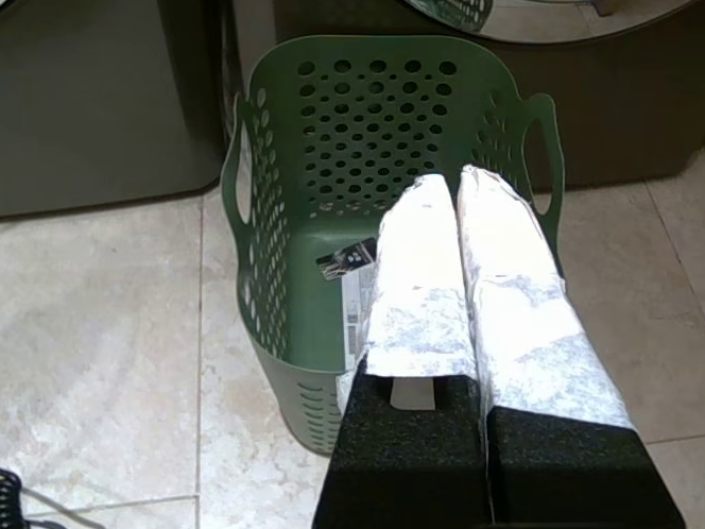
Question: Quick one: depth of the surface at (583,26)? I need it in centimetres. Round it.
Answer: Roughly 72 cm.

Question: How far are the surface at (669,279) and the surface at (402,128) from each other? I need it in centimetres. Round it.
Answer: About 44 cm.

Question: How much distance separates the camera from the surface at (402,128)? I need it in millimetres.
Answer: I'd say 828 mm.

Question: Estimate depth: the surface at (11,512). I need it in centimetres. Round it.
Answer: The depth is 51 cm.

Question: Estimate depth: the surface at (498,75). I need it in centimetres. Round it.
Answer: Close to 72 cm.

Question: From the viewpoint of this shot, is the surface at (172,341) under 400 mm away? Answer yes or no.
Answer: No

